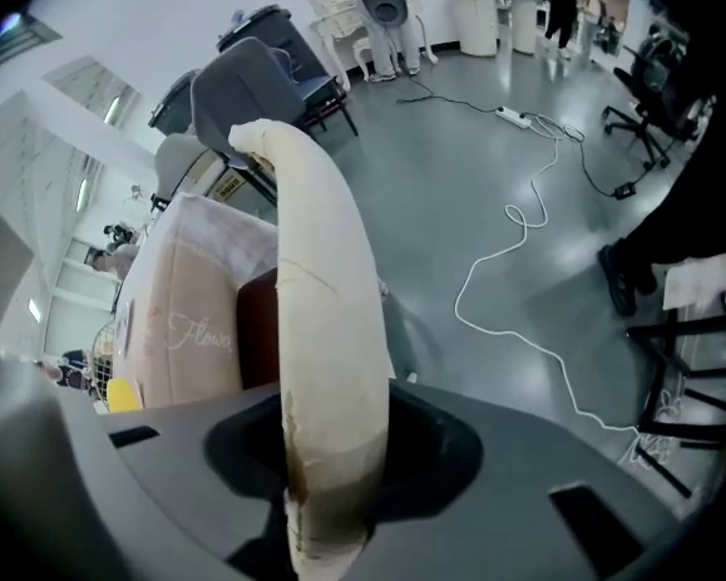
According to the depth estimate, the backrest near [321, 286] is 71 mm from the camera.
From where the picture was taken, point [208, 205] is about 315 mm away.
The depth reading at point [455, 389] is 596 mm.
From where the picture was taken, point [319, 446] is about 61 mm away.
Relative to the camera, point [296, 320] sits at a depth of 67 mm.
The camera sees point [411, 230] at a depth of 791 mm.
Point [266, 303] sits 406 mm from the camera.
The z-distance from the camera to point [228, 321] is 365 mm.
